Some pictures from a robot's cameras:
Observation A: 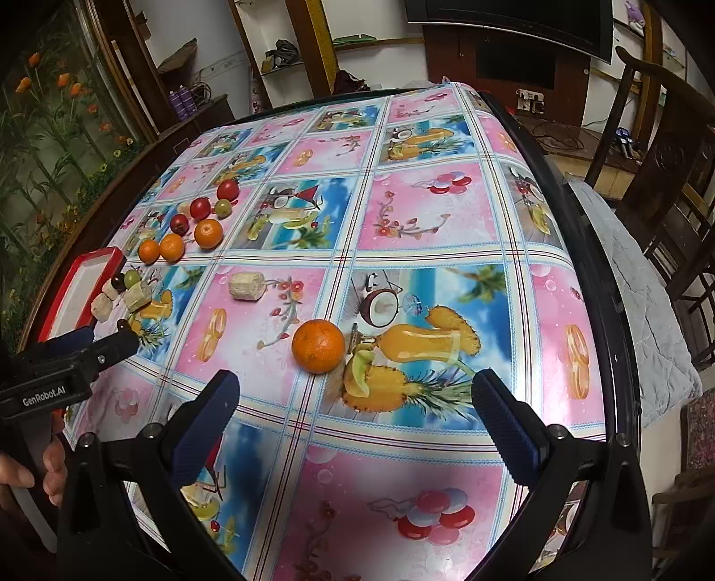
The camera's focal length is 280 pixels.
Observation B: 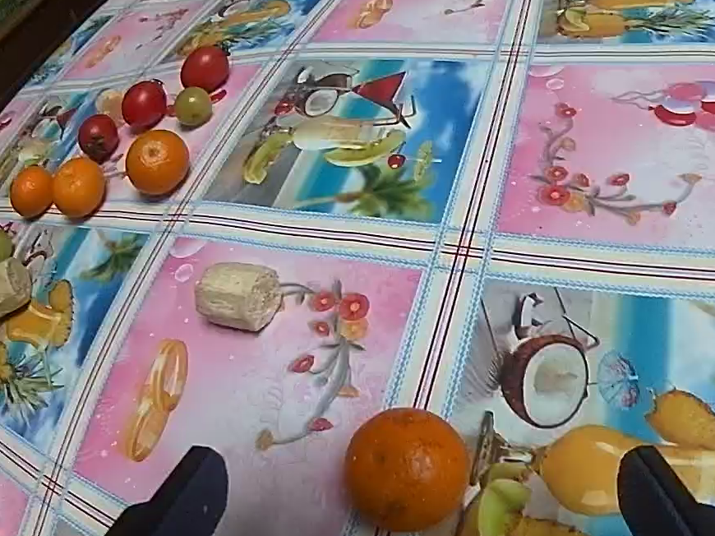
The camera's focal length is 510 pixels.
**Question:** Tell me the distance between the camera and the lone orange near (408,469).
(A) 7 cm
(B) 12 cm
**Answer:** B

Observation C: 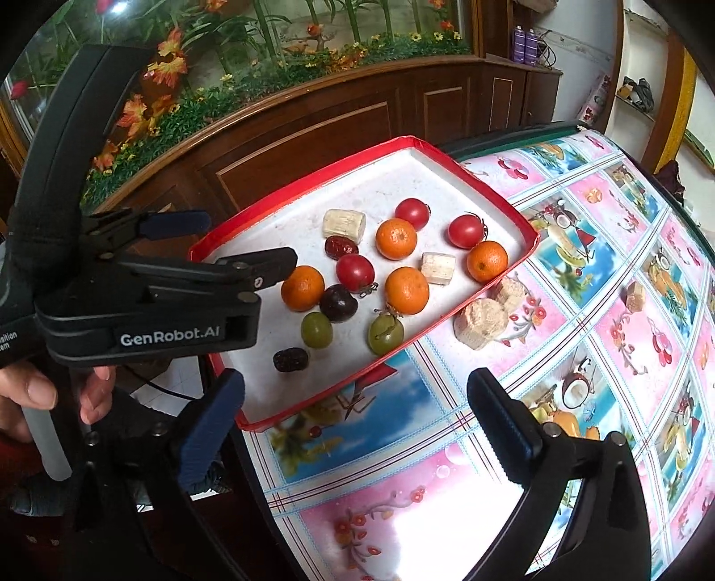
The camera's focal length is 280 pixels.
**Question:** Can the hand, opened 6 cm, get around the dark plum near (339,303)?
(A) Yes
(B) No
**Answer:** A

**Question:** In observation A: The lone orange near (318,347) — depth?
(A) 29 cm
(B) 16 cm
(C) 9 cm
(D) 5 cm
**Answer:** B

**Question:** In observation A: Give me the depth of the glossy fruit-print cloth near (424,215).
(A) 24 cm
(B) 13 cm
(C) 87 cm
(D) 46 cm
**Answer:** A

